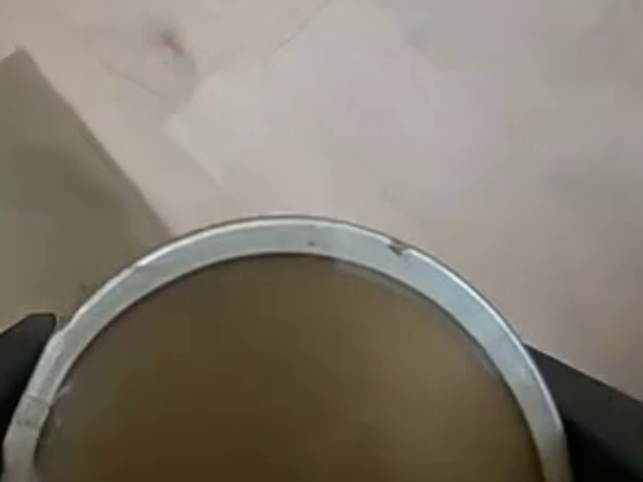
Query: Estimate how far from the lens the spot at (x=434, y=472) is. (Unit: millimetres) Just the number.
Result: 73
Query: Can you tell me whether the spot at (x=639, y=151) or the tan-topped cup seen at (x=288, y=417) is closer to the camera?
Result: tan-topped cup seen at (x=288, y=417)
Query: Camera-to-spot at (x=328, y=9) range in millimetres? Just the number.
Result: 281
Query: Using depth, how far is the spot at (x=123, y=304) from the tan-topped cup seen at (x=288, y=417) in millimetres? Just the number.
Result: 20
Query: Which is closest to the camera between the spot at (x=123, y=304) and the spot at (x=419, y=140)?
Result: spot at (x=123, y=304)
